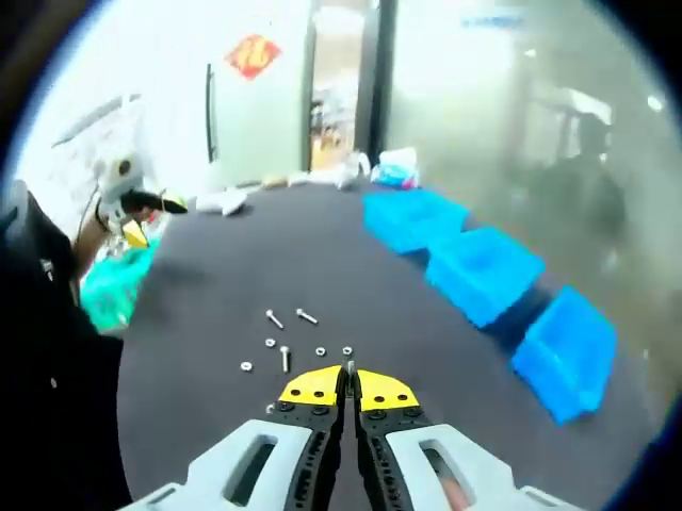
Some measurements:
how far between pixel column 243, row 406 and pixel column 187, row 320
Give it in m. Digits only.
Answer: 0.129
Estimate the true distance between pixel column 301, row 166 and pixel column 331, row 124. Give it in m. Digits only.
Answer: 0.417
How do pixel column 331, row 124 and pixel column 455, row 301 compare, which is closer to the camera?
Answer: pixel column 455, row 301
How far into the scene is pixel column 187, row 320, counting from the camera? Give it in m. Digits only.
Answer: 0.205
Please identify which of pixel column 243, row 406 and pixel column 301, row 166 is nearest the camera.
Answer: pixel column 243, row 406
